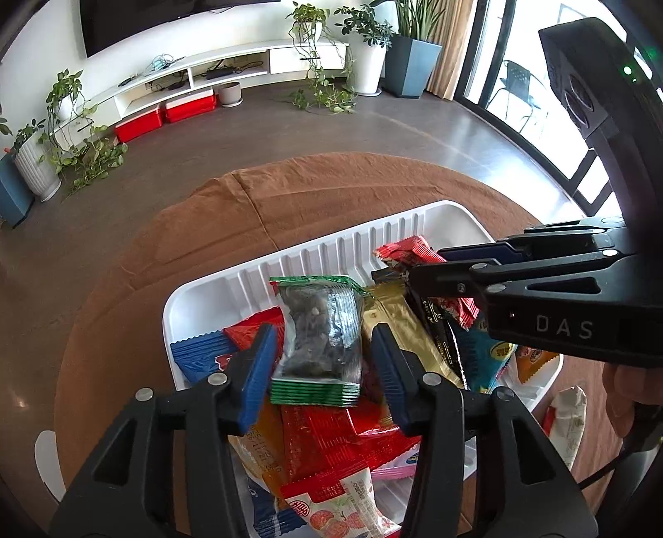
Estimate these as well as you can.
viewer distance to the white ribbed tray at (290, 257): 19 cm
more distant of the red snack packet at (407, 250) / pixel (475, 112): pixel (475, 112)
shallower of pixel (405, 198) and pixel (510, 132): pixel (405, 198)
